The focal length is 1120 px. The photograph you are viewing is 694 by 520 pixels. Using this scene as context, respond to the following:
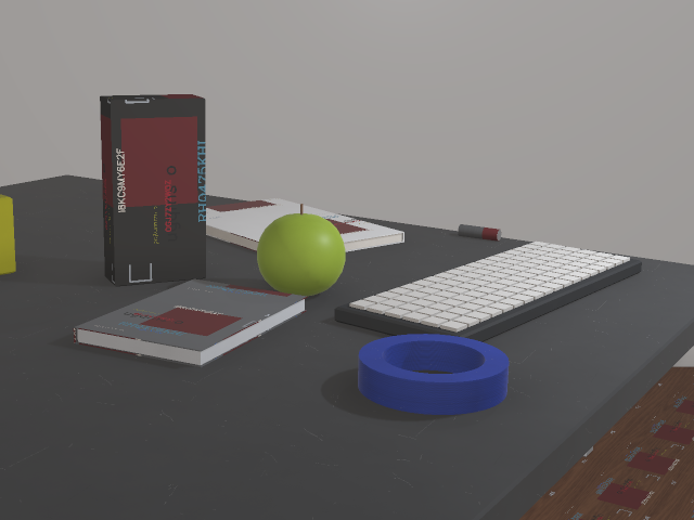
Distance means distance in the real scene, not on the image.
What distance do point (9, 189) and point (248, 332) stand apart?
76.6cm

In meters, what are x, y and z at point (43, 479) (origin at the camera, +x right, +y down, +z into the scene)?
(-0.180, 0.130, 0.666)

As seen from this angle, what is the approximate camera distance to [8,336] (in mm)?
928

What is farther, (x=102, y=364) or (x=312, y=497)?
(x=102, y=364)

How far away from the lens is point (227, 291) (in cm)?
102.6

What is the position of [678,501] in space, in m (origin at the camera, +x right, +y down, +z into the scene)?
(0.789, 0.575, 2.677)

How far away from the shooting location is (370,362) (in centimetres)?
81.3

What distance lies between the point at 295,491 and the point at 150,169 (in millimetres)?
496

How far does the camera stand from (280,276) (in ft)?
3.399

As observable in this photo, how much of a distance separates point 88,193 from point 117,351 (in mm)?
698

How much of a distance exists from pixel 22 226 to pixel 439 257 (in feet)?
1.637

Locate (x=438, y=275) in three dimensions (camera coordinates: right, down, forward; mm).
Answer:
(89, 15, 1090)

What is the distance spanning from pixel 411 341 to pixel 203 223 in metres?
0.326

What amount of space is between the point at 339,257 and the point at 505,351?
0.662 feet

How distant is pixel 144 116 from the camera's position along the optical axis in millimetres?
1059

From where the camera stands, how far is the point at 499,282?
1.071 meters

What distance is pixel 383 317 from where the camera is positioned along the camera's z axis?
0.958m

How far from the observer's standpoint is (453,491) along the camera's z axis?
0.664m

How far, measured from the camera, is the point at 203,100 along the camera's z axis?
1.080m
